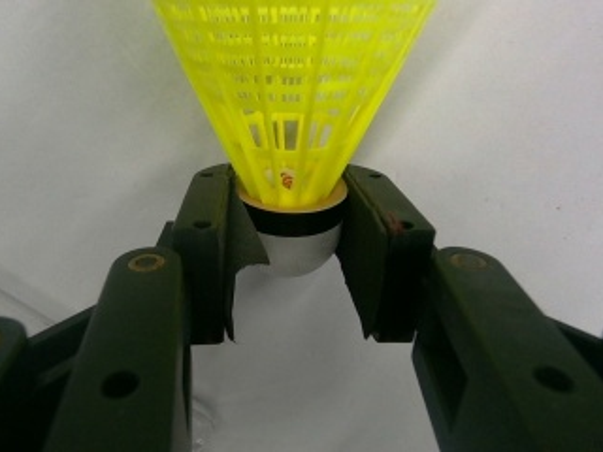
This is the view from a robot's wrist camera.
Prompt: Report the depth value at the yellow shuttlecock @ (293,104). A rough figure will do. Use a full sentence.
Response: The yellow shuttlecock @ (293,104) appears at a camera distance of 76 millimeters.

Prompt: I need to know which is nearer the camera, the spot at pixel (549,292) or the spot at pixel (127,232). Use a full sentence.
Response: Comparing how far the spot at pixel (549,292) and the spot at pixel (127,232) are from the camera, the nearer is the spot at pixel (127,232).

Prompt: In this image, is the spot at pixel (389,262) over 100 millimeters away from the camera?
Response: no

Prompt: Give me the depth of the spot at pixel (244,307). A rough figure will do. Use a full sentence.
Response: The distance between the lens and the spot at pixel (244,307) is 120 millimeters.

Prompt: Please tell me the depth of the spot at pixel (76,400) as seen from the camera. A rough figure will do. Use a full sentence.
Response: The spot at pixel (76,400) has a depth from the camera of 46 millimeters.

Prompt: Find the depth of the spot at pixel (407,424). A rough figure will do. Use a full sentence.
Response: The estimated depth of the spot at pixel (407,424) from the camera is 141 millimeters.

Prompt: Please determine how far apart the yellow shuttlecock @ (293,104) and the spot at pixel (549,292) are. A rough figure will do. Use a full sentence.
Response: A straight line from the yellow shuttlecock @ (293,104) to the spot at pixel (549,292) would be 108 millimeters long.

